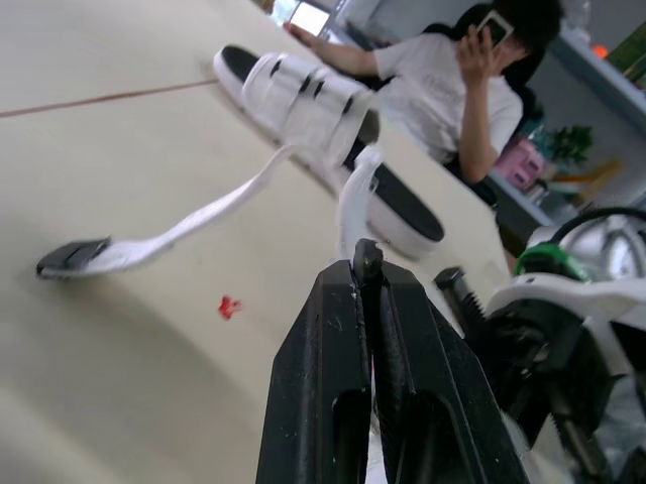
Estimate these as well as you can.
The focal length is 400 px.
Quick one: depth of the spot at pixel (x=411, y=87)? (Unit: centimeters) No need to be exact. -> approximately 115 cm
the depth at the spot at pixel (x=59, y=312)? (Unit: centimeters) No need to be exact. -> approximately 14 cm
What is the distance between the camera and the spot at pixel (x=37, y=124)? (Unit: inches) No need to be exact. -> approximately 7 in
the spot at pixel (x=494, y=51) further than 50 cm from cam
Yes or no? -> yes
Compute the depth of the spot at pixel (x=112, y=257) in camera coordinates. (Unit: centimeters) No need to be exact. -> approximately 15 cm
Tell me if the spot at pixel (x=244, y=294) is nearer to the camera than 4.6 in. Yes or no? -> no
